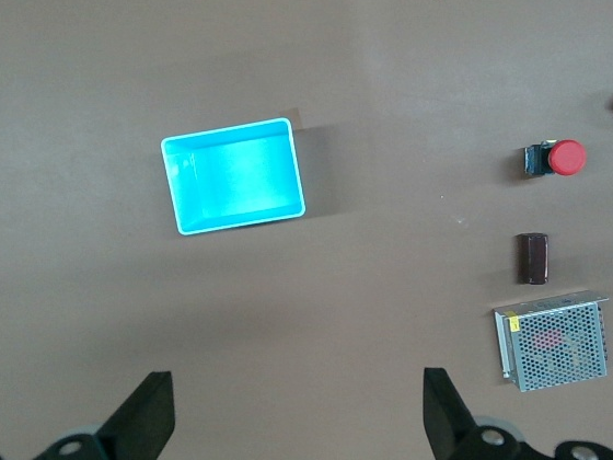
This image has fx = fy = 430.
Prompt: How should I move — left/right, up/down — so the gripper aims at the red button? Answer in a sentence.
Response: The offset is 0.271 meters right and 0.107 meters up.

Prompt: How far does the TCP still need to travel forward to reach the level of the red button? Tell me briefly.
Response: 0.302 meters or so.

